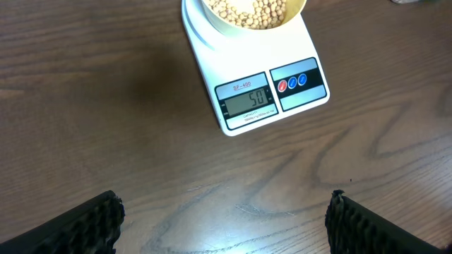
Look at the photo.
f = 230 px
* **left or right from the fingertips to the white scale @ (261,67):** Right
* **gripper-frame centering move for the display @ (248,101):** Right by 2.5 cm; down by 2.1 cm
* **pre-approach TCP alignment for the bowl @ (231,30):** Right by 0.4 cm; up by 5.8 cm
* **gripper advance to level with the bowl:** 18.4 cm
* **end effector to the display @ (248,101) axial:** 19.2 cm
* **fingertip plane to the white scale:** 21.5 cm
